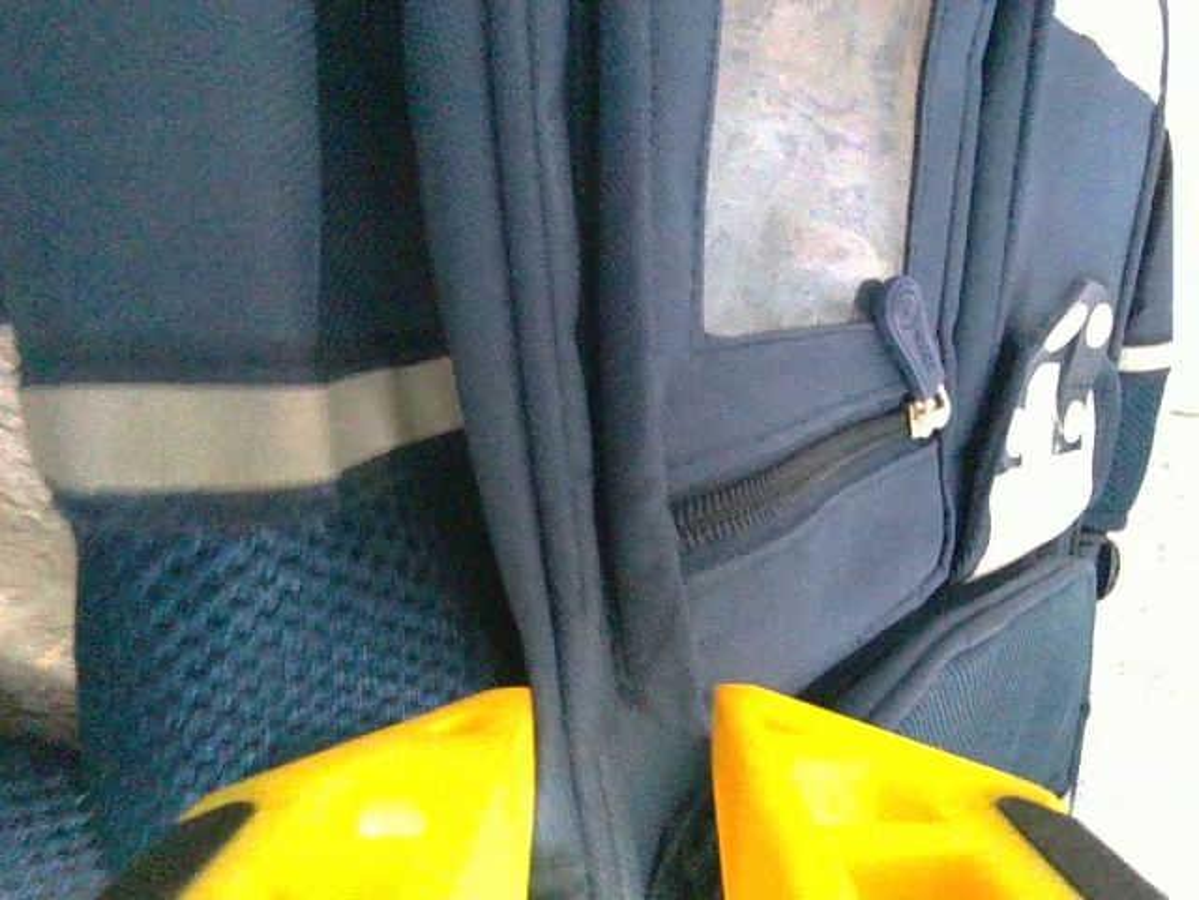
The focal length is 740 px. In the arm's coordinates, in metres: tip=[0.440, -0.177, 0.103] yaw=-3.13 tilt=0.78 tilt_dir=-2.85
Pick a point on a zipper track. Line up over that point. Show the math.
Zipper track: at (709, 516)
Going straight down, the gripper lands at: (569, 695)
Offset right in the picture: about 0.038 m
Offset up in the picture: about 0.015 m
Picture right, in the arm's axes = (cos(yaw), sin(yaw)) = (cos(-3.13), sin(-3.13)) = (-1.000, -0.012)
Picture up, in the arm's axes = (-sin(yaw), cos(yaw)) = (0.012, -1.000)
Move = offset right * picture right + offset up * picture up = 0.038 * (-1.000, -0.012) + 0.015 * (0.012, -1.000) = (-0.038, -0.015) m
Target = tip + move = (0.440, -0.177) + (-0.038, -0.015) = (0.402, -0.192) m
Distance to move = sqrt((-0.038)^2 + (-0.015)^2) = 0.041 m
Lined up to begin with (within 0.02 m)? 0.041 >= 0.02, so no
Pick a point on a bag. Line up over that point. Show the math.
Bag: at (619, 357)
Going straight down, the gripper lands at: (569, 695)
Offset right in the picture: about 0.014 m
Offset up in the picture: about 0.045 m
Picture right, in the arm's axes = (cos(yaw), sin(yaw)) = (cos(-3.13), sin(-3.13)) = (-1.000, -0.012)
Picture up, in the arm's axes = (-sin(yaw), cos(yaw)) = (0.012, -1.000)
Move = offset right * picture right + offset up * picture up = 0.014 * (-1.000, -0.012) + 0.045 * (0.012, -1.000) = (-0.013, -0.045) m
Target = tip + move = (0.440, -0.177) + (-0.013, -0.045) = (0.427, -0.222) m
Distance to move = sqrt((-0.013)^2 + (-0.045)^2) = 0.047 m
Lined up to begin with (within 0.02 m)? 0.047 >= 0.02, so no
